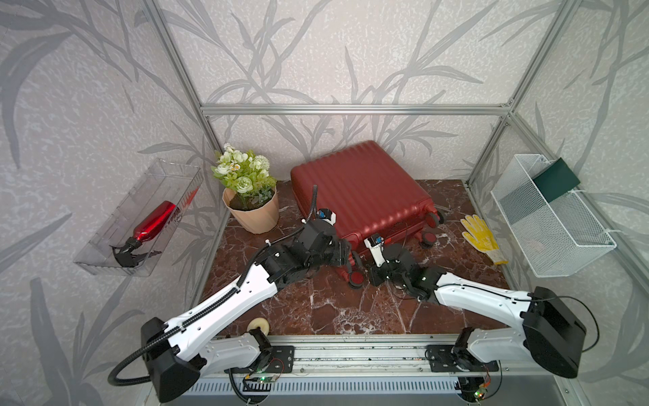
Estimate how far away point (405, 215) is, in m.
0.817
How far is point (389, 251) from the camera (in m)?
0.648
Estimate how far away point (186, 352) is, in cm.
39.2
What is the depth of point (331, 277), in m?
0.920
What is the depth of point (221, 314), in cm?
42.7
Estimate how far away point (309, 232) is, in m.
0.528
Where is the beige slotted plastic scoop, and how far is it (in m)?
(440, 197), 1.178 m
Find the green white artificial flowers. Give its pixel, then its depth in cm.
(254, 185), 86.2 cm
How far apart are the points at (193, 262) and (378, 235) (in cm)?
72.4
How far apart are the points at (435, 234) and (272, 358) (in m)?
0.737
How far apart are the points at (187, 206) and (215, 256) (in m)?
0.327
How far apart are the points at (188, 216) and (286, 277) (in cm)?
65.1
